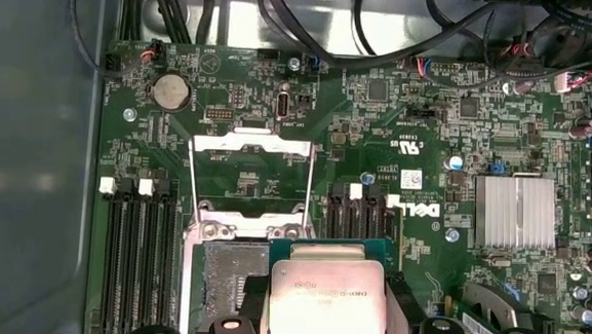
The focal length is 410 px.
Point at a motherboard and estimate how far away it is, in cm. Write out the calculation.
Location: (421, 164)
Endpoints: (94, 202), (585, 185)
Size in pixels = sqrt((585 - 94)^2 + (202 - 185)^2) = 491 px
Actual size: about 29.8 cm
Distance from the camera = focal length * actual size / size in pixels = 410 * 29.8 / 491 = 24.9 cm
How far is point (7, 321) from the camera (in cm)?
16.3
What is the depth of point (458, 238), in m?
0.243
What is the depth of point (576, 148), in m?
0.257
